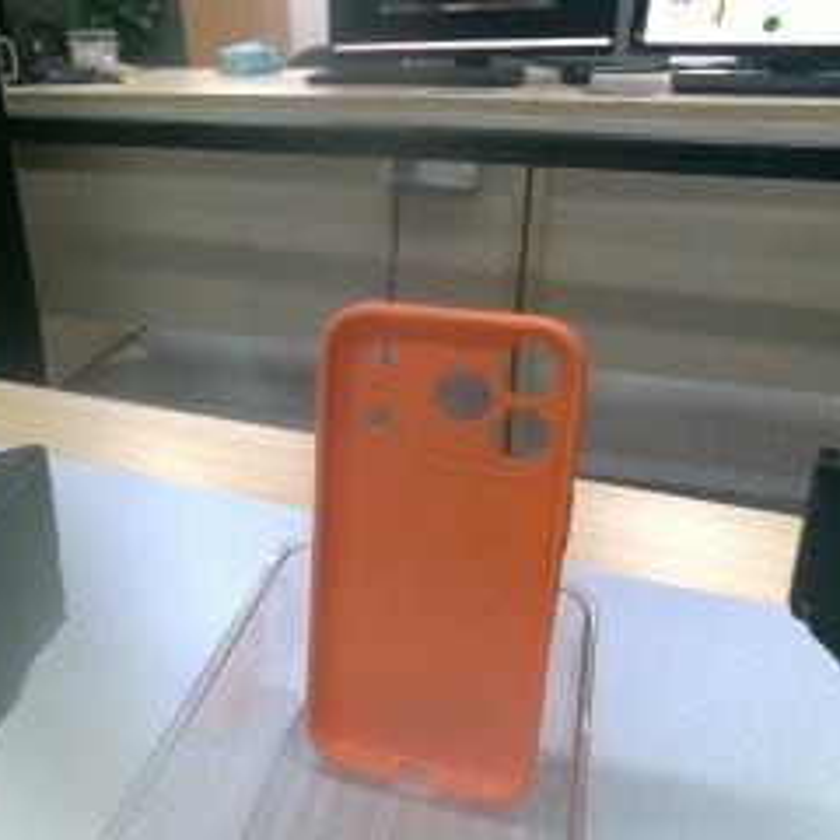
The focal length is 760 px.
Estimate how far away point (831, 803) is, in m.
0.241
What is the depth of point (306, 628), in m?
0.268
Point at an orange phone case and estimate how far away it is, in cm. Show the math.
Location: (442, 484)
Endpoints: (312, 540), (556, 562)
Size in pixels = √((556 - 312)² + (562 - 540)²) = 245 px
Actual size ≈ 7.4 cm
Distance from the camera = focal length · actual size / size in pixels = 760 · 7.4 / 245 = 23.0 cm
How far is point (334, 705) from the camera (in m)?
0.254
